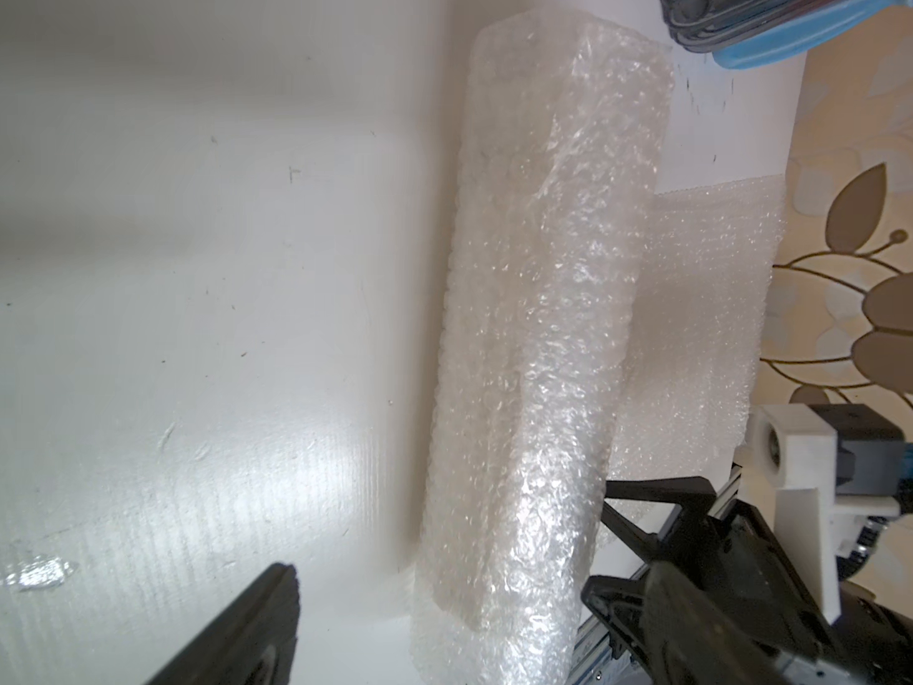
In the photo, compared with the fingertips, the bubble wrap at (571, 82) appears higher.
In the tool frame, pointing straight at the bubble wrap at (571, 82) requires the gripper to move up.
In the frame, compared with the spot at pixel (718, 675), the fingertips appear higher.
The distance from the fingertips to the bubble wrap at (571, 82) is 16.3 cm.
